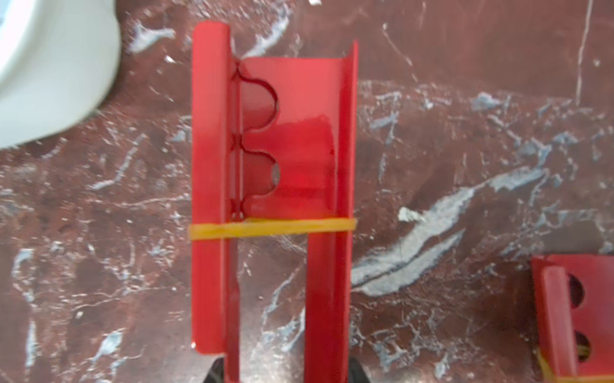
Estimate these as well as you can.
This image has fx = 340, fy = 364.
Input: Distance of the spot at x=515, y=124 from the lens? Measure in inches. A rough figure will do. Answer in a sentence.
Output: In this image, the depth of the spot at x=515, y=124 is roughly 6 inches.
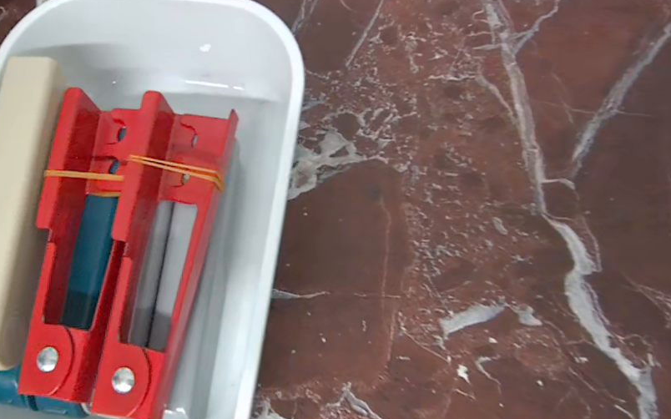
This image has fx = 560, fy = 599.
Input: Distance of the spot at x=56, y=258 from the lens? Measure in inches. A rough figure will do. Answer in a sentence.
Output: In this image, the depth of the spot at x=56, y=258 is roughly 10 inches.
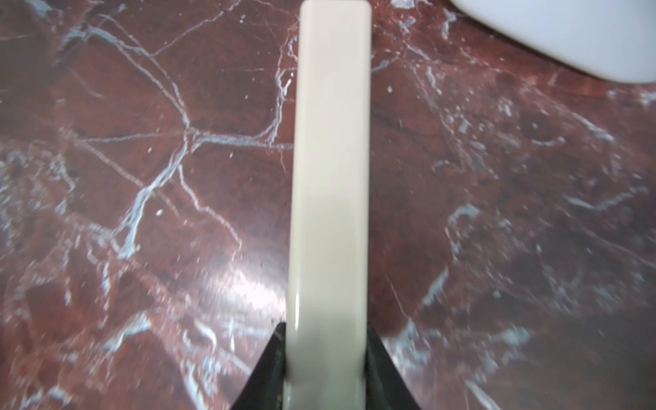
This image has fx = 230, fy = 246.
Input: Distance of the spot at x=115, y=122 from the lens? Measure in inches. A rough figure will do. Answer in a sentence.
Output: In this image, the depth of the spot at x=115, y=122 is roughly 6 inches.
